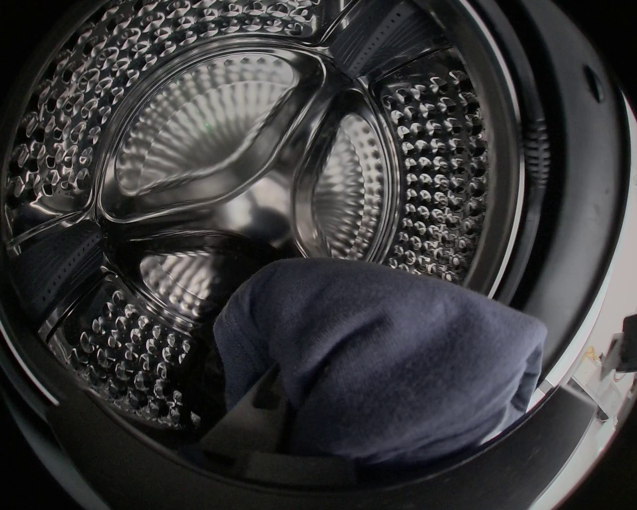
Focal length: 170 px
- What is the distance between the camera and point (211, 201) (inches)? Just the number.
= 7.2
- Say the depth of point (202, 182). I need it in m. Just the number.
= 0.174
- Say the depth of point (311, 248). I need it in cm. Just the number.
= 24.6
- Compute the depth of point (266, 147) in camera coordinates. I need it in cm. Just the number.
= 18.3
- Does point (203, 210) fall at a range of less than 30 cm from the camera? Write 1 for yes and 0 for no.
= 1
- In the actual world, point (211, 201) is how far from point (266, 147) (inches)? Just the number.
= 3.6
